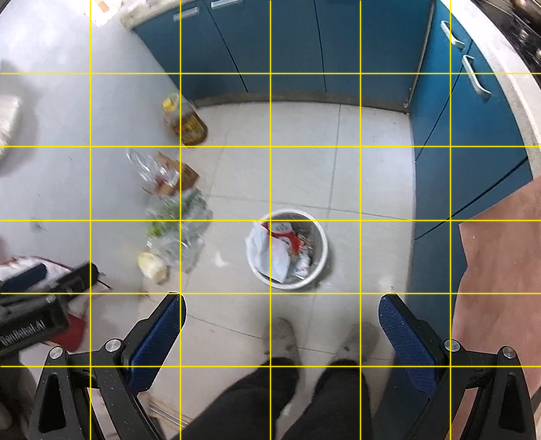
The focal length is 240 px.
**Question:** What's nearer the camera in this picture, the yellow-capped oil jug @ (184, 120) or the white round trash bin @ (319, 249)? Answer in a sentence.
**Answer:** In the comparison between the yellow-capped oil jug @ (184, 120) and the white round trash bin @ (319, 249), the closer to the camera is the white round trash bin.

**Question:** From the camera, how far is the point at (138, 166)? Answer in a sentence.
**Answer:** The z-distance from the camera to the point at (138, 166) is 1.001m.

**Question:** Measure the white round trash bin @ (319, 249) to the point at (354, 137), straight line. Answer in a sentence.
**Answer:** Going straight from the white round trash bin @ (319, 249) to the point at (354, 137) covers 0.638m.

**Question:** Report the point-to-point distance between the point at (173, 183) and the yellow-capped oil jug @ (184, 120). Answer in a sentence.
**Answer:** The distance of the point at (173, 183) from the yellow-capped oil jug @ (184, 120) is about 0.339m.

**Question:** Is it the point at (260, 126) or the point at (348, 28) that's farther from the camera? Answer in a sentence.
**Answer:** Out of the point at (260, 126) and the point at (348, 28), the one further from the camera is the point at (260, 126).

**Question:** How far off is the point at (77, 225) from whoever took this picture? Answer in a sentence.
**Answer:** Looking through the camera, the point at (77, 225) is about 0.717m away.

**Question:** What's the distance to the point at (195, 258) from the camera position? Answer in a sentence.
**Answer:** The camera is separated from the point at (195, 258) by 1.065m.

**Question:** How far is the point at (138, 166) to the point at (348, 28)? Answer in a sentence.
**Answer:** Going straight from the point at (138, 166) to the point at (348, 28) covers 1.087m.

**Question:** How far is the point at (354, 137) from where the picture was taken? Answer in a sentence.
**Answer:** Measured from the camera, the point at (354, 137) is 1.043m away.

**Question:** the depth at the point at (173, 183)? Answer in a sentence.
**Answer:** The estimated depth of the point at (173, 183) from the camera is 1.058m.

